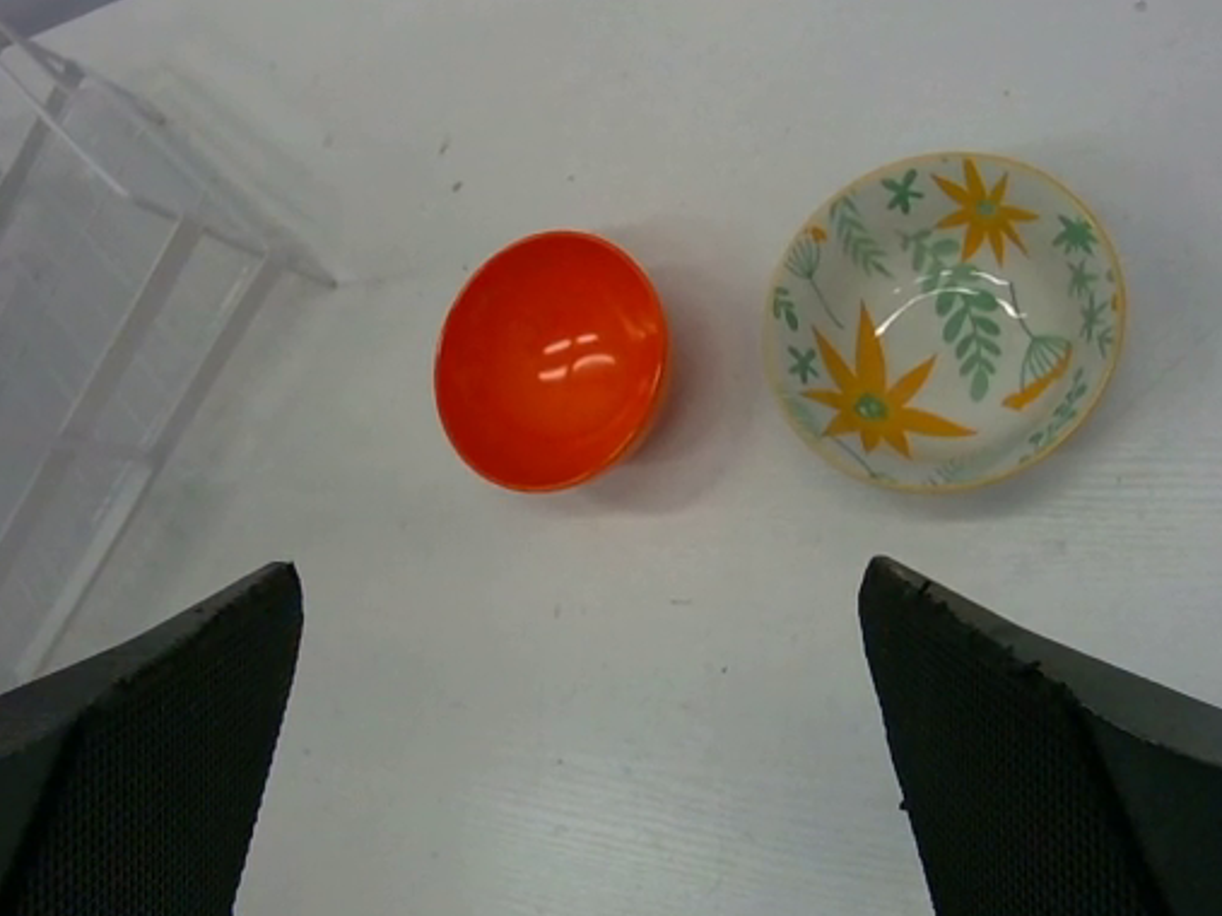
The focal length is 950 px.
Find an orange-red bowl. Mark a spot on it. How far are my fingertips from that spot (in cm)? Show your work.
Where the fingertips would meet: at (582, 556), depth: about 14.9 cm
Orange-red bowl: at (553, 348), depth: about 42.9 cm
Forward = object depth - fingertip depth = 42.9 - 14.9 = 28.0 cm
Right of the fingertips: about -1.6 cm
Down from the fingertips: about -6.0 cm
Straight-line distance = sqrt(forward^2 + right^2 + down^2) = sqrt(28.0^2 + (-1.6)^2 + (-6.0)^2) = 28.7 cm
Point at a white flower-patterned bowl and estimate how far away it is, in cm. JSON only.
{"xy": [948, 304], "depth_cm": 36.8}
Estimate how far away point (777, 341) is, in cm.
35.6
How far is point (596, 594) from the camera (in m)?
0.433
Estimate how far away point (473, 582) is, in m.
0.466
